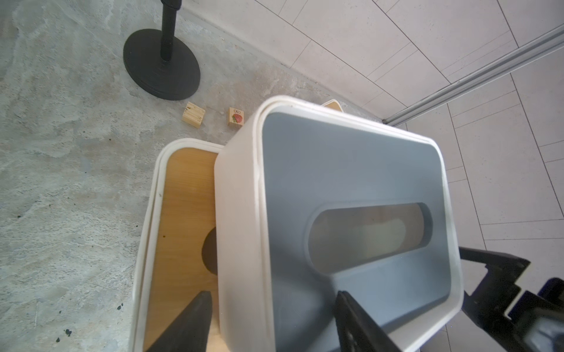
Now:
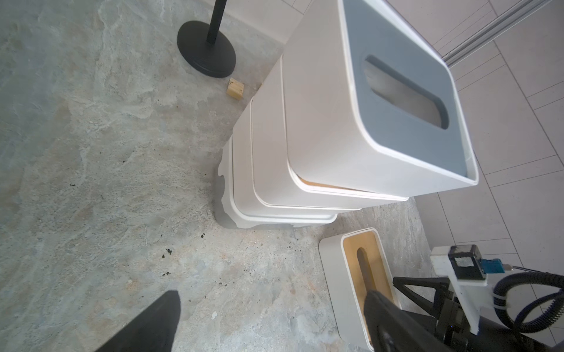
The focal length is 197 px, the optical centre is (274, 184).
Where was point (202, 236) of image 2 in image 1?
[119, 307]
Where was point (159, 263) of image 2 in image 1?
[50, 350]
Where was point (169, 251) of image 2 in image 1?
[68, 332]
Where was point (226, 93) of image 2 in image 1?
[181, 120]
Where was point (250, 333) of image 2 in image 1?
out of view
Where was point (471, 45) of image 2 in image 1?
[483, 76]
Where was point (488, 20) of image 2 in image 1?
[507, 50]
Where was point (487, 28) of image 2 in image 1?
[504, 59]
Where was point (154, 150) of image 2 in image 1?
[67, 198]
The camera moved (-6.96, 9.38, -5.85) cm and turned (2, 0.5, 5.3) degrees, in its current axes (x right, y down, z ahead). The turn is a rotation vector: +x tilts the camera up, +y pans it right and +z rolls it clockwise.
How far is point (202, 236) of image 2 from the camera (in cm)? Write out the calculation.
Same point in image 1: (119, 307)
Lens distortion: small, but non-square pixels can throw off triangulation
Depth ≈ 28.8 cm
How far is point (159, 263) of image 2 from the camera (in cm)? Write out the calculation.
Same point in image 1: (50, 350)
Lens distortion: small, but non-square pixels can throw off triangulation
Depth ≈ 25.2 cm
